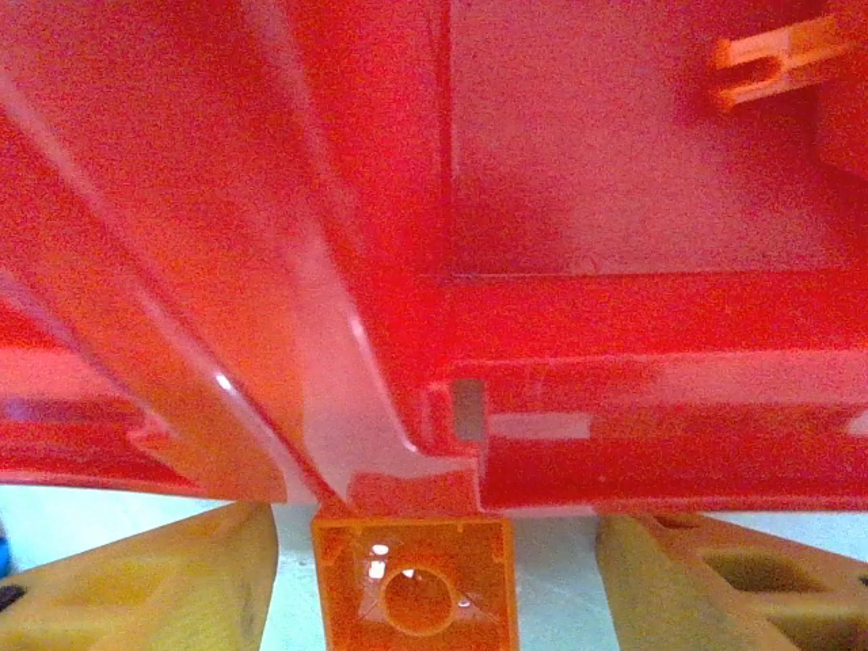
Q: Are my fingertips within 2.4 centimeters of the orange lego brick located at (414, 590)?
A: Yes
